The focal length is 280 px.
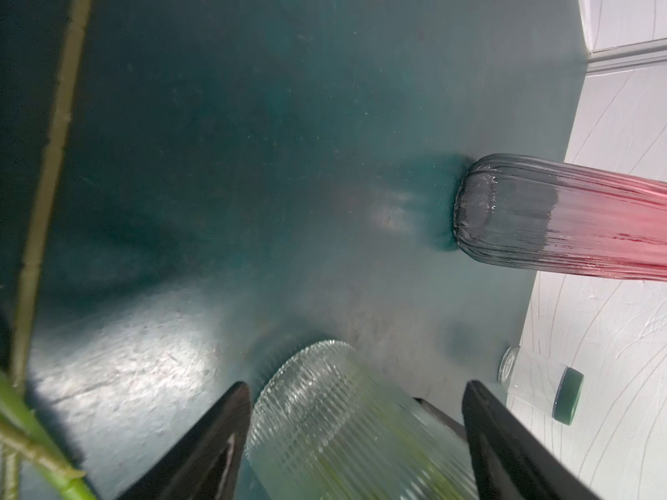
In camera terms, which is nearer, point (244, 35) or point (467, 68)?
point (244, 35)

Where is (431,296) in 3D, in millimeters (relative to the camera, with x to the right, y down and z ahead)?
(98, 43, 273)

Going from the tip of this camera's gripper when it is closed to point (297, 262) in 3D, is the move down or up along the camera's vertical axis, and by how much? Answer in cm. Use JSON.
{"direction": "up", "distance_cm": 4.2}

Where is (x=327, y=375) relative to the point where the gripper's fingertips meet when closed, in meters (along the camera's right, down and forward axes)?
(-0.011, 0.019, 0.067)

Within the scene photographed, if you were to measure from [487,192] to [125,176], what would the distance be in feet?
0.830

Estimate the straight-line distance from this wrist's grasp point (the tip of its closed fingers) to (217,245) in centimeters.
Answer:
8.5

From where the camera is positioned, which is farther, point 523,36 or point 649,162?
point 649,162

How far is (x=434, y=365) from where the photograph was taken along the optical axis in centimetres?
31.2

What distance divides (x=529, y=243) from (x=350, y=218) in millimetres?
159

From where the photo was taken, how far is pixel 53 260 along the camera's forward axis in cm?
9.9

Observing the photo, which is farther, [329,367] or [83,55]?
[329,367]

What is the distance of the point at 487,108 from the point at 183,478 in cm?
33.1

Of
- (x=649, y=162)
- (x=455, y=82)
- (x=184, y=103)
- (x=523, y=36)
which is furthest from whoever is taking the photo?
(x=649, y=162)

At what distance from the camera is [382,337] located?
232 millimetres

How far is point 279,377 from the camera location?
0.547 ft

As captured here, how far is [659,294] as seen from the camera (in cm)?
44.3

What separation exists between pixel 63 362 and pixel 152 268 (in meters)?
0.039

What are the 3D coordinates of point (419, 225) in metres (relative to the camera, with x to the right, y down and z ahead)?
(0.074, -0.020, 0.233)

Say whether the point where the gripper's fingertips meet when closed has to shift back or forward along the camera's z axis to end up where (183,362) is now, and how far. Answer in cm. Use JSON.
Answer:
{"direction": "forward", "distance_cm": 3.7}

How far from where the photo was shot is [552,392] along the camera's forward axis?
421 millimetres

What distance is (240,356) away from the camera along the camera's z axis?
5.95 inches

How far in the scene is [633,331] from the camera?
0.465 meters

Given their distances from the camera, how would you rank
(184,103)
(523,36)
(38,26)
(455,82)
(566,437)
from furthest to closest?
(566,437) > (523,36) > (455,82) > (184,103) > (38,26)

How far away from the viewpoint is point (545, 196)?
8.42 inches

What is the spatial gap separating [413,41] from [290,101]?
0.108m

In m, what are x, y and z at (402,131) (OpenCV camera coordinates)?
(0.050, -0.079, 0.194)

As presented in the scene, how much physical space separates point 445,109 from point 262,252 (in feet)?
0.609
